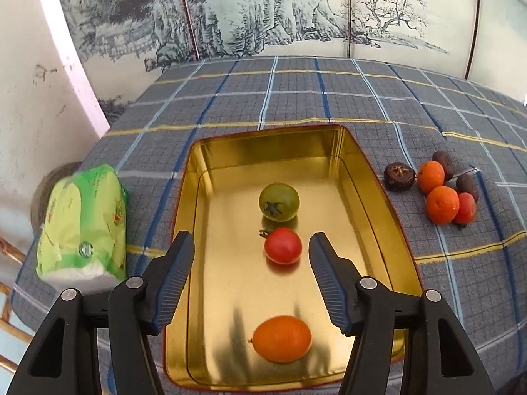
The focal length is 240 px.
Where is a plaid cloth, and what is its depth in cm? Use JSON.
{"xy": [380, 105], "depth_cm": 36.5}
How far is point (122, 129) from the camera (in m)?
0.41
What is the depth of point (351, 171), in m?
0.24
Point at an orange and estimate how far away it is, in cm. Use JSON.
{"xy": [280, 340], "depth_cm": 12.5}
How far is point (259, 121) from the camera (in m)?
0.36
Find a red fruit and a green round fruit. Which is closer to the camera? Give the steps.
Red fruit: pixel (282, 246), depth ≈ 18.3 cm
Green round fruit: pixel (278, 201), depth ≈ 20.9 cm
Comparison: 18.3 < 20.9
Answer: red fruit
